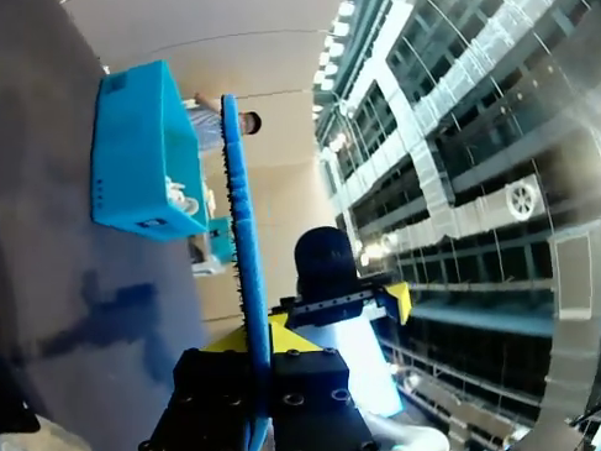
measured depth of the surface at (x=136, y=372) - 1.1 feet.
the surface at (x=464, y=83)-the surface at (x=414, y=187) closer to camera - The surface at (x=464, y=83).
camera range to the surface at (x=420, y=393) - 18.7 feet.
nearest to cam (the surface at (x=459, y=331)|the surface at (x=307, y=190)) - The surface at (x=307, y=190).
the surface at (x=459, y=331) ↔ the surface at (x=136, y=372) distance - 21.9 feet.
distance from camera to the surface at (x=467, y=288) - 16.0 feet.
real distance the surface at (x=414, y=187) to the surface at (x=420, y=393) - 18.4 feet.
